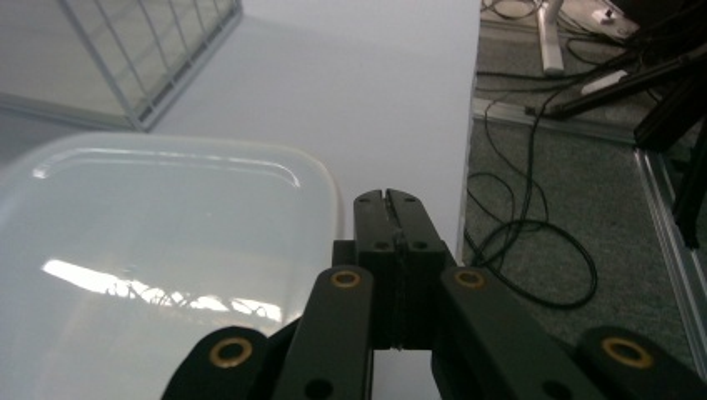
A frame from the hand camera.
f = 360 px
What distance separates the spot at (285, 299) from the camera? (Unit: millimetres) Measured from the camera, the spot at (285, 299) is 171 mm away.
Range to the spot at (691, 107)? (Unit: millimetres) The spot at (691, 107) sits 993 mm from the camera.
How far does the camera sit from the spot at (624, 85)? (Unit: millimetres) The spot at (624, 85) appears at a camera distance of 1095 mm.
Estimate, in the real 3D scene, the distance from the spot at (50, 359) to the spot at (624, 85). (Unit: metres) Measured point to point, the spot at (50, 359) and the spot at (624, 85) are 1.404 m apart.
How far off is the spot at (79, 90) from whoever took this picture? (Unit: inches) The estimated depth of the spot at (79, 90) from the camera is 9.2 in.
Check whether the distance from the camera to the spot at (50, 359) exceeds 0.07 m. yes
